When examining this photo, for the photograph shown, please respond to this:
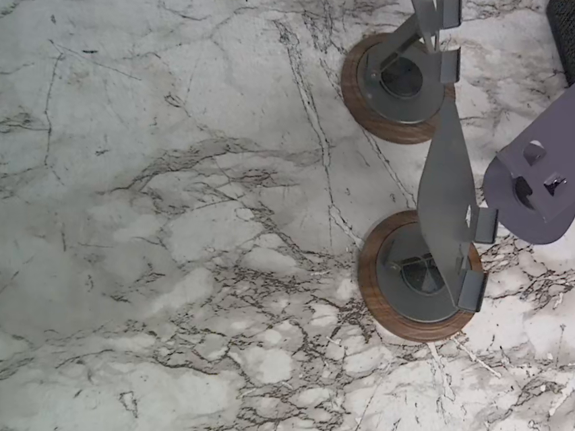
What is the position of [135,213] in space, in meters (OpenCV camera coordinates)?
(-0.094, 0.002, 0.342)

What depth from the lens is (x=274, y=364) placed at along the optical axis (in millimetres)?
299

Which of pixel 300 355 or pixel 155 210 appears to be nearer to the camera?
pixel 300 355

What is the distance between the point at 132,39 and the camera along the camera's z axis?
15.52 inches

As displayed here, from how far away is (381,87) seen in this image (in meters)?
0.37

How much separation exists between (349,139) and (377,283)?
0.372 ft

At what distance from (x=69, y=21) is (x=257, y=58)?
12.5 centimetres

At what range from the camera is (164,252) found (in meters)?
0.33

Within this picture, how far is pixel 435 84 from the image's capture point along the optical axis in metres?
0.37

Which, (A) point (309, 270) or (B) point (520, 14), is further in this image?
(B) point (520, 14)

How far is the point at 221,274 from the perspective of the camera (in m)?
0.32

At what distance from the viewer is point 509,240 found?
32.8 cm

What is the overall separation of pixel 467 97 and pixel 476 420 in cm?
24.9

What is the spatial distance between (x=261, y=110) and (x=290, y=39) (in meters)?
0.07

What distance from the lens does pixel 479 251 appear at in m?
0.33

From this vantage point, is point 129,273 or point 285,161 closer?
point 129,273

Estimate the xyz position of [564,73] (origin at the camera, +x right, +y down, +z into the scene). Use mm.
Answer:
(253, -126, 389)

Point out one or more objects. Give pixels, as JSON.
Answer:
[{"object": "purple stand", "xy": [559, 162]}]
